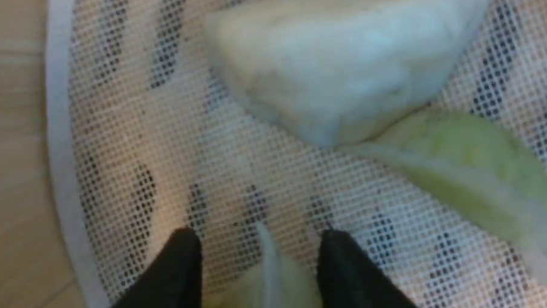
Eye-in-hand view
Q: I'm wondering how far the point at 310,62 is from the point at 292,307. Answer in millimeters. Digits only.
A: 49
Q: i need the depth for the point at 507,105
Answer in millimeters. Digits only.
A: 107
Q: What's the depth to the point at 310,62? Answer in millimeters. Digits only.
A: 95
